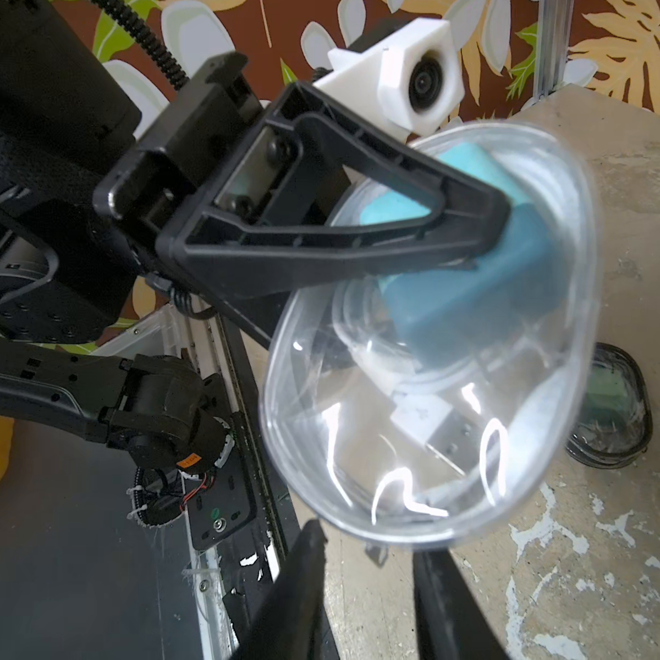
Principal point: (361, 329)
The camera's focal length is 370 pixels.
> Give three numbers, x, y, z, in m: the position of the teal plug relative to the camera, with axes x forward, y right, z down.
[0.082, 0.026, -0.007]
